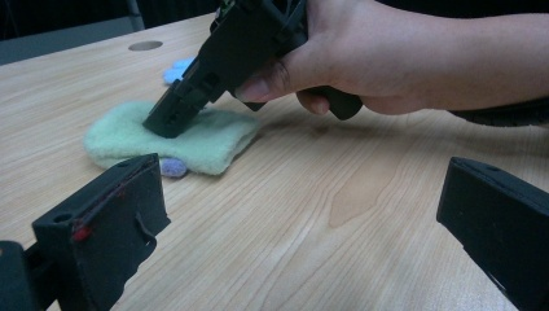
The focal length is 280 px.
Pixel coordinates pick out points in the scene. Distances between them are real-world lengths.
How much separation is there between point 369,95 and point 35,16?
160.6cm

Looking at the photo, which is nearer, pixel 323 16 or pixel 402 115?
pixel 323 16

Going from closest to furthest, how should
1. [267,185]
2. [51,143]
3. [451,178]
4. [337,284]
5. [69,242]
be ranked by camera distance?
[69,242] < [451,178] < [337,284] < [267,185] < [51,143]

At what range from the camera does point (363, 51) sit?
0.164 metres

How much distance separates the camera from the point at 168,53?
391 millimetres

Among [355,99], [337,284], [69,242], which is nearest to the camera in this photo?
[69,242]

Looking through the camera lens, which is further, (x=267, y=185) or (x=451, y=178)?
(x=267, y=185)

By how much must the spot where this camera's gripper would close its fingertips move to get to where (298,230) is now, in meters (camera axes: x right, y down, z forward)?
(0.003, 0.034, 0.041)

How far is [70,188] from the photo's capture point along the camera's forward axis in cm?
18.3

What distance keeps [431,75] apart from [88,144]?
22.4 cm

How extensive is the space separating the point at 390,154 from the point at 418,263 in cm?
8.8

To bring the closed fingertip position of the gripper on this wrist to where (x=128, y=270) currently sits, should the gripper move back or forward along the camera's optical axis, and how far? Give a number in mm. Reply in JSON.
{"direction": "back", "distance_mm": 41}

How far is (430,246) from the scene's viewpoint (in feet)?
0.473

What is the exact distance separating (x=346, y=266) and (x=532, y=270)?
3.26 inches

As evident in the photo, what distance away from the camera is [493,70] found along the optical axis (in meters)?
0.162

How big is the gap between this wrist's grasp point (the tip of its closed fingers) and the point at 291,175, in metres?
0.077

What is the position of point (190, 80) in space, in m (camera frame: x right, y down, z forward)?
(-0.049, -0.044, 0.168)

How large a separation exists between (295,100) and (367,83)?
0.349ft

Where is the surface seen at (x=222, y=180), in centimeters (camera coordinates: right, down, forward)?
(-3.4, 1.7, 18.6)

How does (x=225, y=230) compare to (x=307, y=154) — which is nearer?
(x=225, y=230)

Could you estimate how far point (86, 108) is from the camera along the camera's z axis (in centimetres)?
27.1

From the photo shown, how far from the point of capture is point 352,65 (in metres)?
0.168

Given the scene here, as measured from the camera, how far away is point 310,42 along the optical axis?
0.171 meters

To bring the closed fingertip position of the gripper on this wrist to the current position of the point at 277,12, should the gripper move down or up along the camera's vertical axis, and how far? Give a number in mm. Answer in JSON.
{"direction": "up", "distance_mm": 79}

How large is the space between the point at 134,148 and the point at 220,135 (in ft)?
0.190

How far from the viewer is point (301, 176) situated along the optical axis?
0.188 meters

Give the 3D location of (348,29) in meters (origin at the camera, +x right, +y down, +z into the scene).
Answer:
(0.045, -0.075, 0.165)
